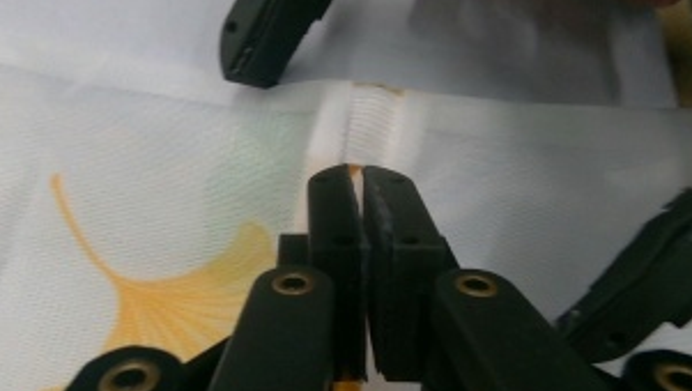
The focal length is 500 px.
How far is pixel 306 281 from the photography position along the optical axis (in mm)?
63

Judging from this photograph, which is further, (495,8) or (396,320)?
(495,8)

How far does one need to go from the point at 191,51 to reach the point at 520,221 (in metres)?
0.097

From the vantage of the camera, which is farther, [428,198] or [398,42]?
[398,42]

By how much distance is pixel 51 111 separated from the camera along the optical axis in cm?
12.2

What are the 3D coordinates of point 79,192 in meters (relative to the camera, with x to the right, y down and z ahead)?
(-0.062, -0.001, 0.112)

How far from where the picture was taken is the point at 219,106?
5.08 inches

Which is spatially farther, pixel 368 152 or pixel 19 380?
pixel 368 152

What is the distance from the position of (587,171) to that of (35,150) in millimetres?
134

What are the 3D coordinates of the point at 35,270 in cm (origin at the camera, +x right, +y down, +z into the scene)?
(-6.6, 1.6, 10.1)

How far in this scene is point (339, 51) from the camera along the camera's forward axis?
0.142 meters

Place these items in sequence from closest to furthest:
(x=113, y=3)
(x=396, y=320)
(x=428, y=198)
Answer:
(x=396, y=320) < (x=428, y=198) < (x=113, y=3)

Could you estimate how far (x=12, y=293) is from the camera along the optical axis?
9.8 centimetres

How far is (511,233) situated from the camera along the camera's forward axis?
0.116 meters

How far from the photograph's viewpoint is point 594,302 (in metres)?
0.090

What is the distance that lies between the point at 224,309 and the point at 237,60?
0.193ft

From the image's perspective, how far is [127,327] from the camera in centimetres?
9.8

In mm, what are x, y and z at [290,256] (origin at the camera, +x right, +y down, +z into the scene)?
(-9, 9, 76)

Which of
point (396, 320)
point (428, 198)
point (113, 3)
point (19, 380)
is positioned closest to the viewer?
point (396, 320)

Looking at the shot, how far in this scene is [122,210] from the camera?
11.1 cm

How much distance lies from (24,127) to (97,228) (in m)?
0.036

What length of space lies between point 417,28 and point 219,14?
58 mm
